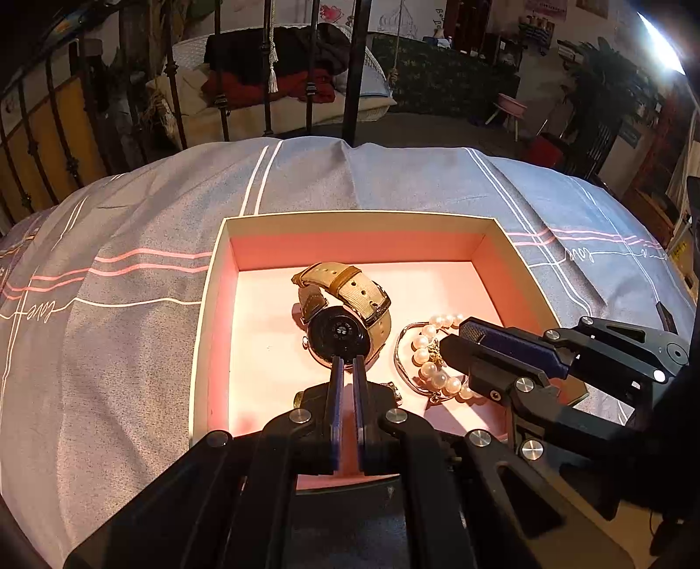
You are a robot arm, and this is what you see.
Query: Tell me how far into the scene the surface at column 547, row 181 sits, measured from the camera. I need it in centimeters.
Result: Somewhere near 34.7 centimeters.
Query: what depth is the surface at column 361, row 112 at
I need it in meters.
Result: 1.039 meters from the camera.
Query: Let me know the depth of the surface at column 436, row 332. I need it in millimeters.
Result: 165 millimeters, roughly.
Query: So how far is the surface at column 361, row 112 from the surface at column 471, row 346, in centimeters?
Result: Around 127.2 centimeters.
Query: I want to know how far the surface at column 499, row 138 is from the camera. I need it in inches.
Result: Maybe 76.3 inches.
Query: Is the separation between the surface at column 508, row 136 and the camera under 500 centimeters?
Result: Yes.
